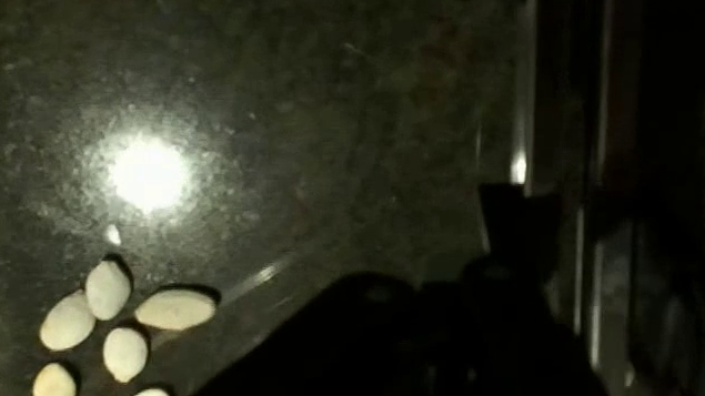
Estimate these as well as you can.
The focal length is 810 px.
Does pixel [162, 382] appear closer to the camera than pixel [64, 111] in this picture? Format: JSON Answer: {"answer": false}
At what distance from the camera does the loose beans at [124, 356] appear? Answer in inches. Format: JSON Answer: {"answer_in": 10.0}
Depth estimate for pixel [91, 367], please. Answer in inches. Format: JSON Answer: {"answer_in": 10.2}
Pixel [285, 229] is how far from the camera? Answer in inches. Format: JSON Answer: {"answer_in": 9.1}
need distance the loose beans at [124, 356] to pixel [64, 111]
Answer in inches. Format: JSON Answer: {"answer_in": 3.0}
